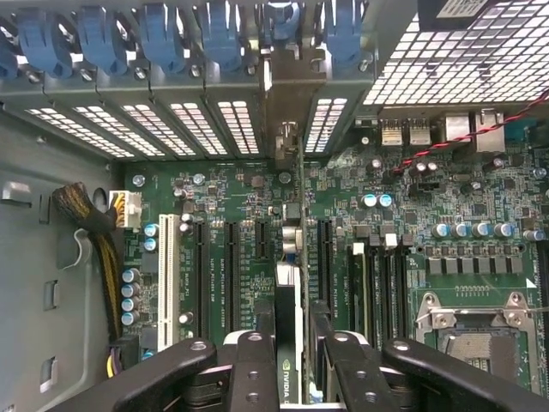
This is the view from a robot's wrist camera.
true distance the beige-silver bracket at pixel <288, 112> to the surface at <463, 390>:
11.4cm
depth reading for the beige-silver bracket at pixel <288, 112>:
14.5cm
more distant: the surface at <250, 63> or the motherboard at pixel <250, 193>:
the motherboard at pixel <250, 193>
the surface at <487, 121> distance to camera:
19.8cm
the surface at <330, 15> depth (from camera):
10.7cm
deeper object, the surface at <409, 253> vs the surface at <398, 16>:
the surface at <409, 253>
